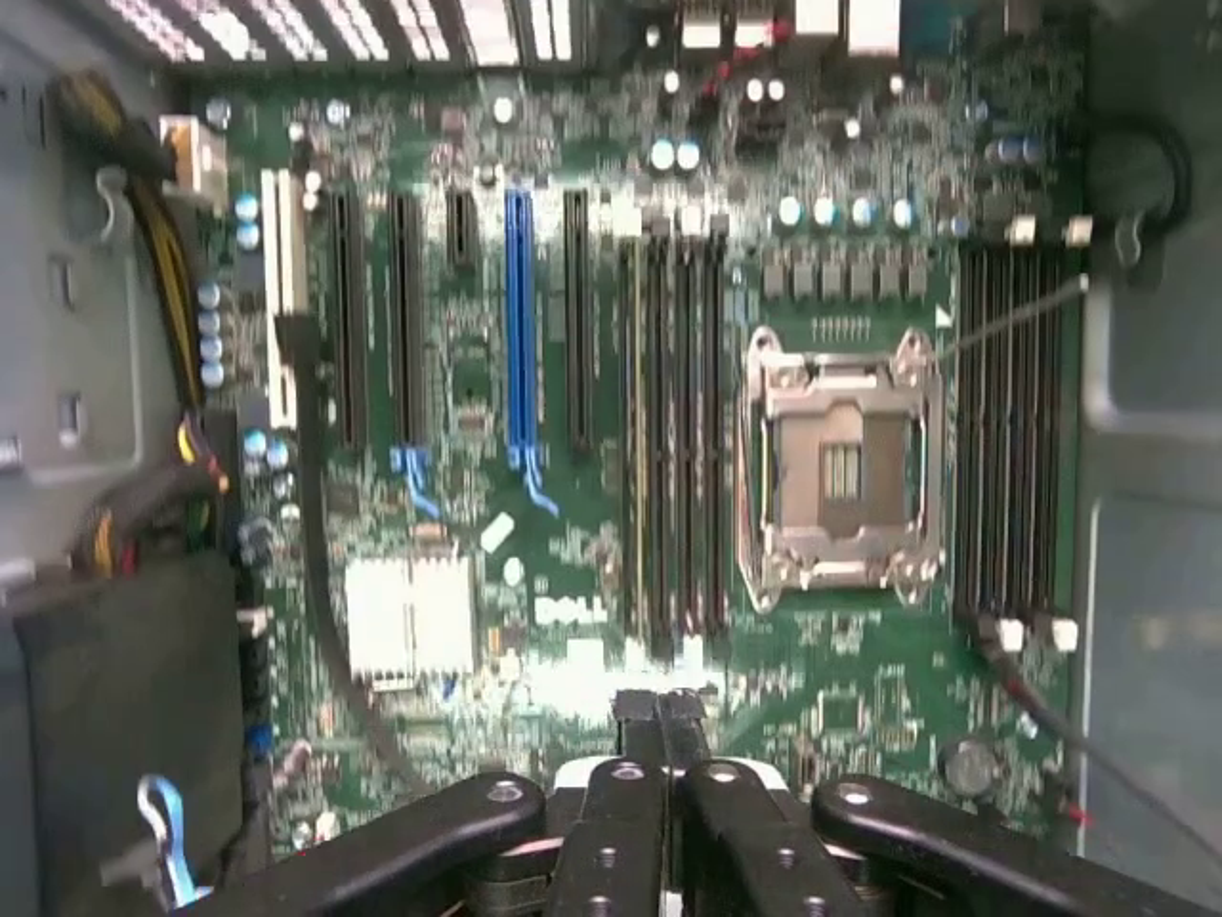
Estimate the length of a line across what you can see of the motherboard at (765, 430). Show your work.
Physical size ≈ 30.5 cm
Opposite edges: (243, 446), (1075, 421)
Size in pixels = sqrt((1075 - 243)^2 + (446 - 421)^2) = 832 px
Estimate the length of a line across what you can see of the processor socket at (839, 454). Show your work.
Physical size ≈ 8.5 cm
Opposite edges: (839, 354), (839, 587)
Size in pixels = 587 - 354 = 233 px
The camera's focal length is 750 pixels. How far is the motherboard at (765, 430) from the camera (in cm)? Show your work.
Distance from the camera = focal length * physical size / size in pixels = 750 * 30.5 / 832 = 27.5 cm
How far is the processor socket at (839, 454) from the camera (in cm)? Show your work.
Distance from the camera = focal length * physical size / size in pixels = 750 * 8.5 / 233 = 27.4 cm
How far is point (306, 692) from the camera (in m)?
0.28
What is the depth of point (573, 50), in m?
0.25
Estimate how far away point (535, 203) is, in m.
0.27
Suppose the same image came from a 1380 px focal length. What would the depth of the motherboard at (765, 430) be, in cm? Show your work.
Distance from the camera = focal length * physical size / size in pixels = 1380 * 30.5 / 832 = 50.6 cm
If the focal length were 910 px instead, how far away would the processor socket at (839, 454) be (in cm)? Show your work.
Distance from the camera = focal length * physical size / size in pixels = 910 * 8.5 / 233 = 33.2 cm
